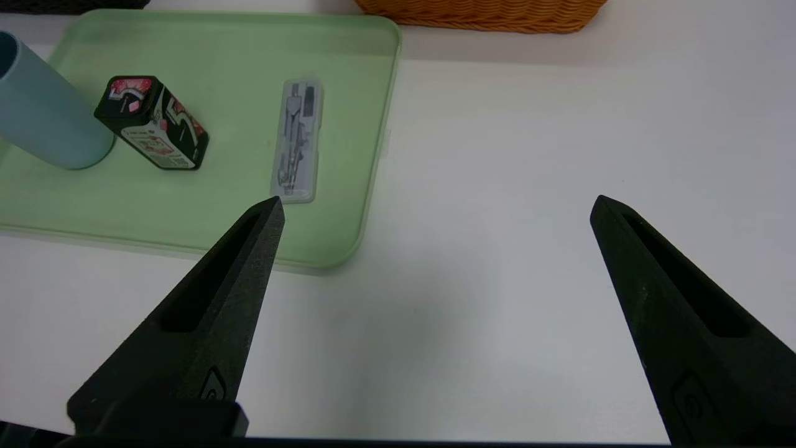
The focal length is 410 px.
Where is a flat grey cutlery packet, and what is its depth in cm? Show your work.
Pixel: (298, 140)
Endpoints: (277, 139), (318, 142)
Size in the image = sqrt((318 - 277)^2 + (142 - 139)^2) = 41 px
Actual size ≈ 3.7 cm
Distance = focal length * actual size / size in the image = 410 * 3.7 / 41 = 37.0 cm
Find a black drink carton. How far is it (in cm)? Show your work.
Pixel: (153, 124)
Endpoints: (134, 148), (175, 97)
Size in the image = sqrt((175 - 134)^2 + (148 - 97)^2) = 65 px
Actual size ≈ 5.3 cm
Distance = focal length * actual size / size in the image = 410 * 5.3 / 65 = 33.4 cm
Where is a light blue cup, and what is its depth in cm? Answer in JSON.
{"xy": [43, 117], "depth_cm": 32.2}
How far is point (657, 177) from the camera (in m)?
0.33
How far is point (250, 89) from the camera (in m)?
0.40
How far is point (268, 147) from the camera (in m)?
0.37
